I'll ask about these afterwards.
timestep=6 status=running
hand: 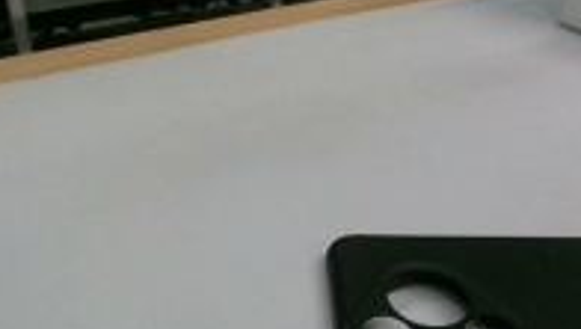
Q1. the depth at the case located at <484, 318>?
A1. 23.1 centimetres

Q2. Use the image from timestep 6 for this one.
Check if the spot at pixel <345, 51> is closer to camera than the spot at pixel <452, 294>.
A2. Nope

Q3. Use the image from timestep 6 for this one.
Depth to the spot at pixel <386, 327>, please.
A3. 23.0 centimetres

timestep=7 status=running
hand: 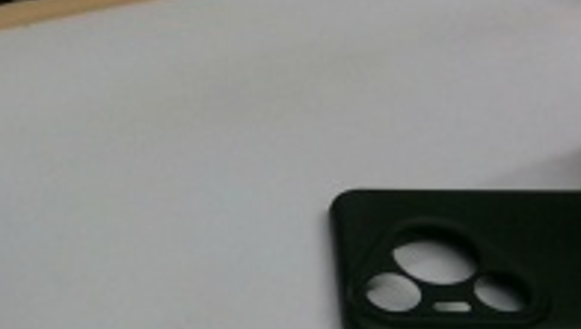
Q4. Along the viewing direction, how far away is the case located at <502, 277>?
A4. 22.1 centimetres

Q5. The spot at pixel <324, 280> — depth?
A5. 22.9 centimetres

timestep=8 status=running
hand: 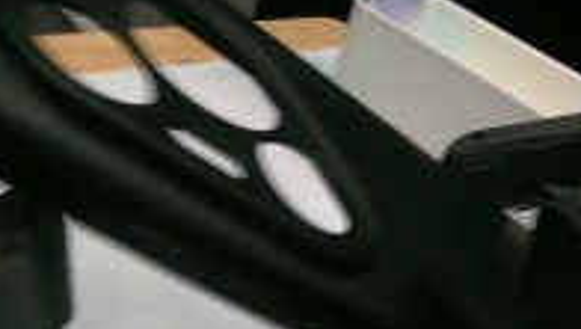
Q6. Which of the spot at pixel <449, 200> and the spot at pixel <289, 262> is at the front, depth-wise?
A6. The spot at pixel <289, 262>

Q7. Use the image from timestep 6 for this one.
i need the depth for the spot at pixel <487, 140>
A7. 36.3 centimetres

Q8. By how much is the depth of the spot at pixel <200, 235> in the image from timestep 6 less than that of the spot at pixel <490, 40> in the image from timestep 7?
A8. 11.9 centimetres

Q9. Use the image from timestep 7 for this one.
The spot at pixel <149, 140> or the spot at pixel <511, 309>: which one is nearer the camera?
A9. The spot at pixel <511, 309>

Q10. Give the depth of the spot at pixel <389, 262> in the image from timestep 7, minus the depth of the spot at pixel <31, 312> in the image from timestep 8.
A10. 14.9 centimetres

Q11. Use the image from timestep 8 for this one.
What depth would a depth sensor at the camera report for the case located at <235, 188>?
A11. 10.3 centimetres

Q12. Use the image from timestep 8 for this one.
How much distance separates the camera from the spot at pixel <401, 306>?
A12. 11.6 centimetres

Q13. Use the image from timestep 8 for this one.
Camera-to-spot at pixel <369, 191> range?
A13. 12.7 centimetres

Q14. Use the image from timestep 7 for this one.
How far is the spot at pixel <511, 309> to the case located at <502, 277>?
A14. 1.3 centimetres

